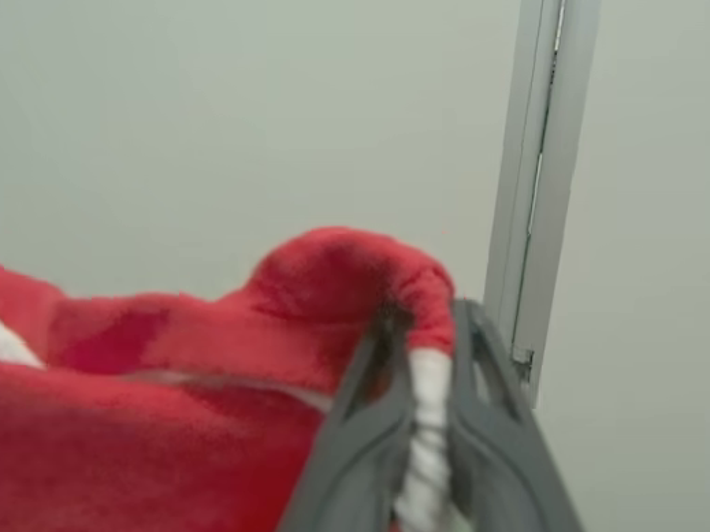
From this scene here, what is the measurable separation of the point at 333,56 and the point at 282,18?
0.222 ft

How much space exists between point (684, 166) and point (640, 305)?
0.136 m

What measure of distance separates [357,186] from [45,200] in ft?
1.313

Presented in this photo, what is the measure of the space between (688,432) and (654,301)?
13.6 centimetres

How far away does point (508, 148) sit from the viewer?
0.637 metres

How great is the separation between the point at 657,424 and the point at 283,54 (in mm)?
533

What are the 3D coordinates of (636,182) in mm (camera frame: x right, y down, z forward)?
(262, -79, 597)

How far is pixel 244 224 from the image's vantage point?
0.756 m

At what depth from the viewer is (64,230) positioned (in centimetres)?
84.7

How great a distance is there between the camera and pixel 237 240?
0.763 m

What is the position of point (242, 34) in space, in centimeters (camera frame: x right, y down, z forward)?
(-11.5, -24.2, 72.2)

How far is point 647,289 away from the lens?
23.93 inches

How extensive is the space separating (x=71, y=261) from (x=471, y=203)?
0.497 meters

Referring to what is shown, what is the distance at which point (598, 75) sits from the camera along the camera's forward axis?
597 mm

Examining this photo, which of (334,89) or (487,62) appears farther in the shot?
(334,89)

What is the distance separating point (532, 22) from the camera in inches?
24.06

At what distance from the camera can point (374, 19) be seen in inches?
26.29

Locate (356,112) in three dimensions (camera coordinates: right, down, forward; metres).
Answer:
(0.003, -0.156, 0.689)

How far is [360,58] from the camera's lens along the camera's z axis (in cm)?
67.8
